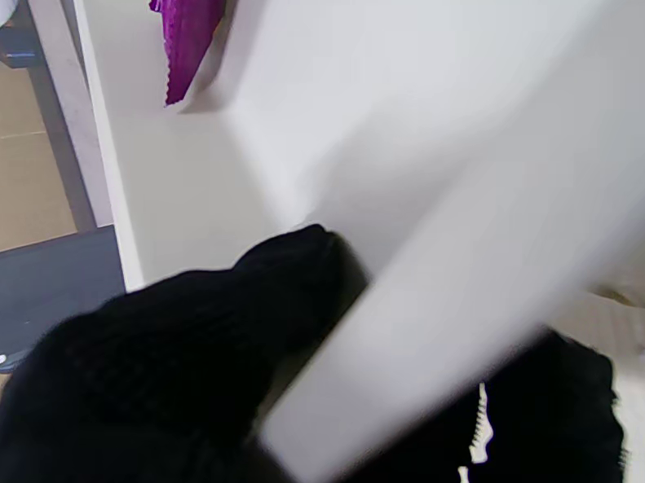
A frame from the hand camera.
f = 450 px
depth reading for the spot at pixel (52, 206): 12.1 inches
spatial distance the spot at pixel (64, 228) to the spot at pixel (641, 418): 13.2 inches
farther from camera (the spot at pixel (600, 345) vs the spot at pixel (64, 228)): the spot at pixel (64, 228)
depth at the spot at pixel (641, 418): 5.4 inches
the spot at pixel (11, 47) depth: 12.0 inches
